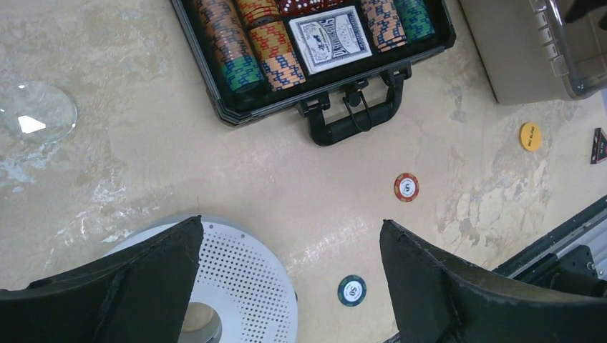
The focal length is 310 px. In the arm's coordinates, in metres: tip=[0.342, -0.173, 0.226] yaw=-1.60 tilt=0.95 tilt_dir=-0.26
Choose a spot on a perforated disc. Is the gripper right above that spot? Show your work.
Perforated disc: pixel (243, 286)
Where the gripper would land: (241, 208)
Error right in the image ≈ -0.004 m
Error up in the image ≈ -0.070 m
Image right, in the arm's axes = (cos(yaw), sin(yaw)) = (cos(-1.60), sin(-1.60)) = (-0.029, -1.000)
Image up, in the arm's axes = (-sin(yaw), cos(yaw)) = (1.000, -0.029)
Move = error right × image right + error up × image up = -0.004 × (-0.029, -1.000) + (-0.070) × (1.000, -0.029) = (-0.070, 0.006) m
Goal = tip + move = (0.342, -0.173) + (-0.070, 0.006) = (0.272, -0.167) m
Length of the move = √((-0.070)² + 0.006²) = 0.070 m
Lined up (within 0.02 m)? 0.070 ≥ 0.02, so no
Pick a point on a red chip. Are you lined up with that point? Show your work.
Red chip: pixel (405, 184)
Where the gripper would land: (241, 208)
Error right in the image ≈ 0.221 m
Error up in the image ≈ 0.031 m
Image right, in the arm's axes = (cos(yaw), sin(yaw)) = (cos(-1.60), sin(-1.60)) = (-0.029, -1.000)
Image up, in the arm's axes = (-sin(yaw), cos(yaw)) = (1.000, -0.029)
Move = error right × image right + error up × image up = 0.221 × (-0.029, -1.000) + 0.031 × (1.000, -0.029) = (0.025, -0.222) m
Goal = tip + move = (0.342, -0.173) + (0.025, -0.222) = (0.367, -0.395) m
Length of the move = √(0.025² + (-0.222)²) = 0.223 m
Lined up (within 0.02 m)? 0.223 ≥ 0.02, so no
